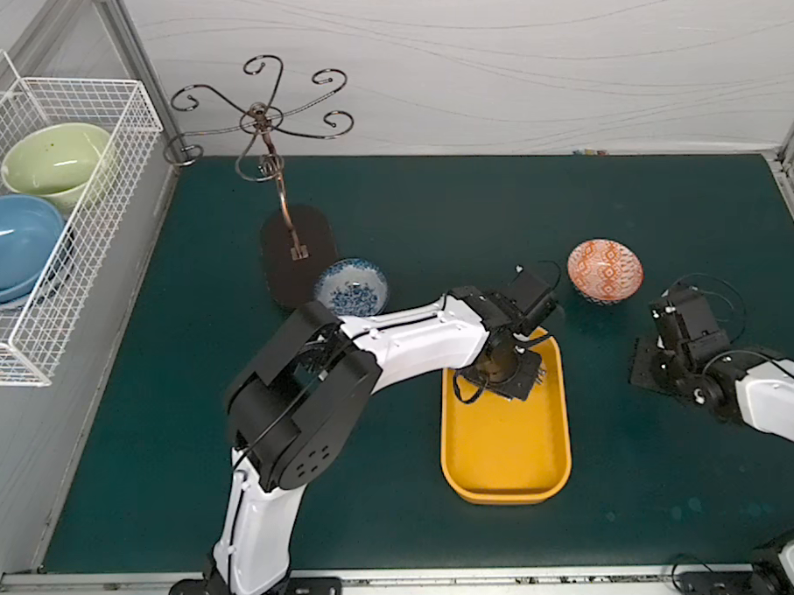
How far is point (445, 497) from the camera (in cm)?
79.8
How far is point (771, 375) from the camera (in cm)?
62.5
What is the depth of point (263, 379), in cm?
52.6
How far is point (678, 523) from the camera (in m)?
0.827
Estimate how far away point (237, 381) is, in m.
0.534
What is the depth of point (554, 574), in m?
0.789
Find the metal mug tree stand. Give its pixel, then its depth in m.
(263, 122), 0.839 m
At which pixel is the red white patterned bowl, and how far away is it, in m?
(605, 269), 1.058 m
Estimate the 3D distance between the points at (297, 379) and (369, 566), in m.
0.381
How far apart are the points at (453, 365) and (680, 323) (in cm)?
26.7
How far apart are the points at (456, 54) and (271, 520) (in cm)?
78.6
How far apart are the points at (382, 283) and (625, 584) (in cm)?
52.3
